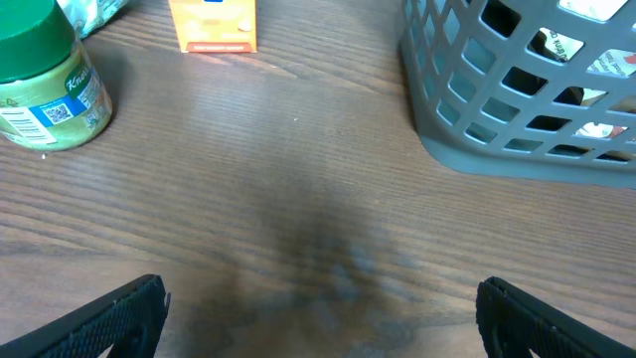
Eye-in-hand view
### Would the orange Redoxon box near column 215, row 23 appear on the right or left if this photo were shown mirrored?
Right

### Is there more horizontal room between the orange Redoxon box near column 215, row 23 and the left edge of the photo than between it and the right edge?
No

